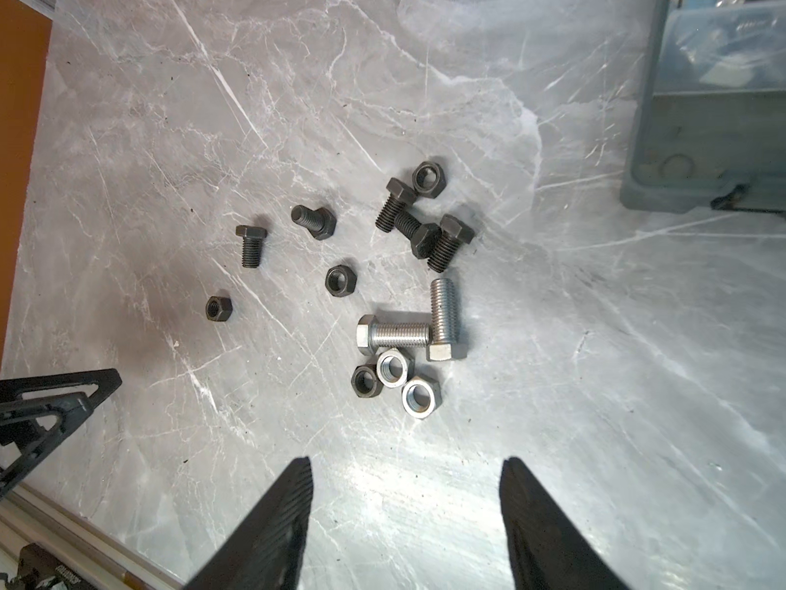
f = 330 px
Q1. If the photo were a map with north at the top, would the black screw at [254, 234] be south of the silver nut at [421, 394]?
Options: yes | no
A1. no

Q2. After turning the picture upside down, would the black screw at [254, 234] end up nearer the top edge than the silver nut at [421, 394]?
Options: yes | no
A2. no

Q3. Someone meant to say 'the left one' of the black screw at [254, 234] and the silver nut at [421, 394], as the camera sees them, but said 'the right one' by mistake. Which did they intend, the black screw at [254, 234] or the silver nut at [421, 394]?
Options: the black screw | the silver nut
A3. the black screw

Q4. In a mirrored, selfie-style preview of this shot, which way from the black screw at [254, 234] is the silver nut at [421, 394]: left or right?
Options: left | right
A4. left

